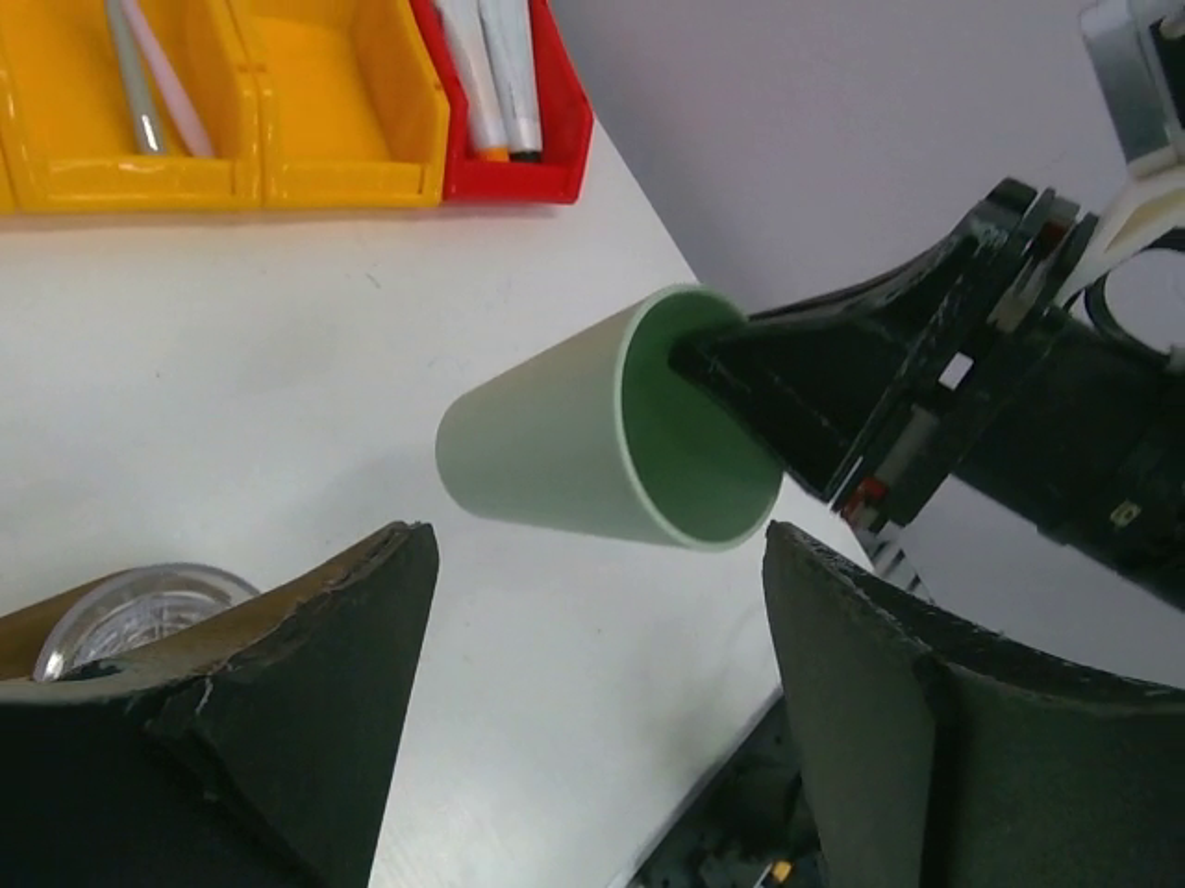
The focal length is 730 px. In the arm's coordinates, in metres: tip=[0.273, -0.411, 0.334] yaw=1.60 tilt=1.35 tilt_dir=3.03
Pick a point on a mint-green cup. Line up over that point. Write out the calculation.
Mint-green cup: pixel (589, 439)
Going straight down, the gripper lands at: (283, 683)
Error right in the picture ≈ 0.029 m
Error up in the picture ≈ 0.049 m
Picture right, in the arm's axes = (cos(yaw), sin(yaw)) = (cos(1.60), sin(1.60)) = (-0.029, 1.000)
Picture up, in the arm's axes = (-sin(yaw), cos(yaw)) = (-1.000, -0.029)
Move = error right * picture right + error up * picture up = 0.029 * (-0.029, 1.000) + 0.049 * (-1.000, -0.029) = (-0.050, 0.028) m
New position = tip + move = (0.273, -0.411) + (-0.050, 0.028) = (0.223, -0.383) m
Length of the move = sqrt((-0.050)^2 + 0.028^2) = 0.057 m
Already lined up (within 0.02 m)? 0.057 >= 0.02, so no
